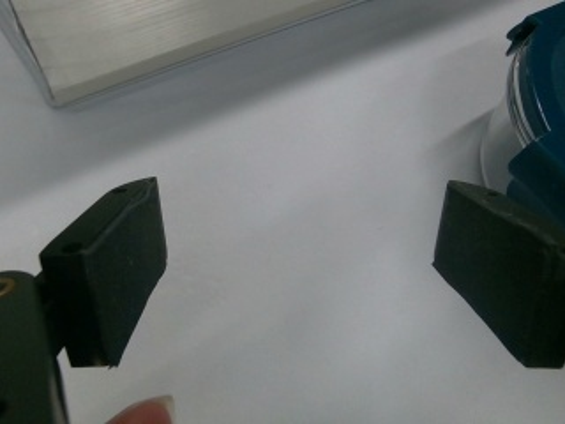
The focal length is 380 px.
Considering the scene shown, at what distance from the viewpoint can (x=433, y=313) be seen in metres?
0.180

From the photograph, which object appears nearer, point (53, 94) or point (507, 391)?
point (507, 391)

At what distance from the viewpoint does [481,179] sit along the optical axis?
8.57 inches

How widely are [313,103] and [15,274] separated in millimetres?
190

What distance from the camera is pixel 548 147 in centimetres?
14.4

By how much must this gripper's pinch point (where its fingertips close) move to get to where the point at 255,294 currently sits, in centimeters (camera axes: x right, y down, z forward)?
(-1.5, 4.2, 6.8)

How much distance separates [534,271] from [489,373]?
0.118 metres

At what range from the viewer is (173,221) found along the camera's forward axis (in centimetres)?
18.7

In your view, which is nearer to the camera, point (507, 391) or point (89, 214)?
point (89, 214)

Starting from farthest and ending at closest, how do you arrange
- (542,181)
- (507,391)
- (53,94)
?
(53,94) → (507,391) → (542,181)

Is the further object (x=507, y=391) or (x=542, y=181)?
(x=507, y=391)

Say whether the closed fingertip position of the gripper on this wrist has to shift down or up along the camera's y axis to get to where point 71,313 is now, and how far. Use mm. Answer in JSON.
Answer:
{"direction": "down", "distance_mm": 24}

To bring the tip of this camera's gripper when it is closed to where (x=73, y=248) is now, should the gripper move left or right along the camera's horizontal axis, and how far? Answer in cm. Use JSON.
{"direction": "left", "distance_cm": 4.3}

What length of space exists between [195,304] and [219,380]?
0.034 metres

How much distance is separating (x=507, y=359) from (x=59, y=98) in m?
0.259

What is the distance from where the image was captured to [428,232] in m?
0.199

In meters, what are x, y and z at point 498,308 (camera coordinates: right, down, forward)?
(0.048, 0.022, 0.086)

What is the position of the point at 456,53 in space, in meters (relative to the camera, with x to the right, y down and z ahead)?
(0.118, -0.108, 0.262)

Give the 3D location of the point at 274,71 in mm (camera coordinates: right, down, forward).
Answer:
(-5, -87, 238)

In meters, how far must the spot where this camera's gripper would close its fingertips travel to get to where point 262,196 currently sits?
0.092

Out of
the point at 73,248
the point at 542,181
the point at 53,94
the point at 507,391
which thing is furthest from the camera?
the point at 53,94

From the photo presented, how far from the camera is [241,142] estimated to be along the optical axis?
212 millimetres

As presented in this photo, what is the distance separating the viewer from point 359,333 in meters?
0.172

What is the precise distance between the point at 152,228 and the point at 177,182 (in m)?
0.103

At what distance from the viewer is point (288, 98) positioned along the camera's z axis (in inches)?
9.06

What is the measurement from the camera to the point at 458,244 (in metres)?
0.099

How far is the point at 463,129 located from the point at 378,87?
2.26 inches
